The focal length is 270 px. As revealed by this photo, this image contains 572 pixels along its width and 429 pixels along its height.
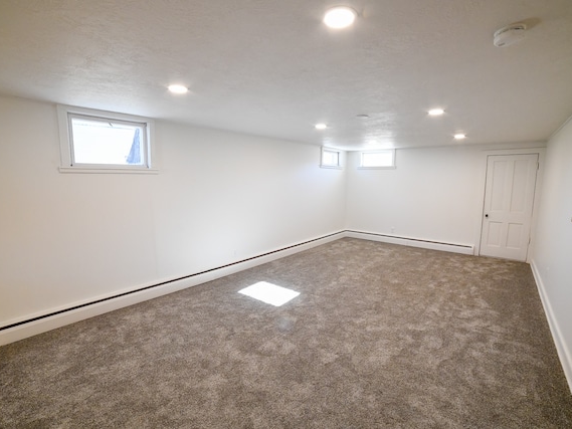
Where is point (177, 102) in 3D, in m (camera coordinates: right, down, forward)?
(-1.05, -1.08, 2.69)

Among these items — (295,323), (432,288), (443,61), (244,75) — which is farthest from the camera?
(432,288)

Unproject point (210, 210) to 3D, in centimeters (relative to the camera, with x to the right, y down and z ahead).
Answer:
(-114, -6, 422)

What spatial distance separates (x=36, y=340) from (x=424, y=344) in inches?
145

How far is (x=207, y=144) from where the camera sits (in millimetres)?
4089

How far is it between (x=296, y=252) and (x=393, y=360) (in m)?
3.48

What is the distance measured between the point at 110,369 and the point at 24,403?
498 mm

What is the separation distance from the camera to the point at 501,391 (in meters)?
1.96

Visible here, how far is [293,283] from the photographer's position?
13.2 feet

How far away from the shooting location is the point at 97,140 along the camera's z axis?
3.20 meters

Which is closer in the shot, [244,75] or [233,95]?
[244,75]

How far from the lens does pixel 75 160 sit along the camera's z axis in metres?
3.00

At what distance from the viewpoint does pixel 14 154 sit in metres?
2.63

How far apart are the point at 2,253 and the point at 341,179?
6195 millimetres

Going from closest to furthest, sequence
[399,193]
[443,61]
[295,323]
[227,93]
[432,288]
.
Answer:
[443,61]
[227,93]
[295,323]
[432,288]
[399,193]

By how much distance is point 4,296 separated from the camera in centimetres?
266

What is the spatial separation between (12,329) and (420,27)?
399 centimetres

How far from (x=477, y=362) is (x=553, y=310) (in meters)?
1.30

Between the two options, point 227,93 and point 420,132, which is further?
point 420,132

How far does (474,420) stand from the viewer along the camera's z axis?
1.73 meters

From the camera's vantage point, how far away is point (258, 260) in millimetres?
4889

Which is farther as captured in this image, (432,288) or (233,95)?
(432,288)

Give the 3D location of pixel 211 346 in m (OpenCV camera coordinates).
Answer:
(-0.68, 1.22, 2.56)
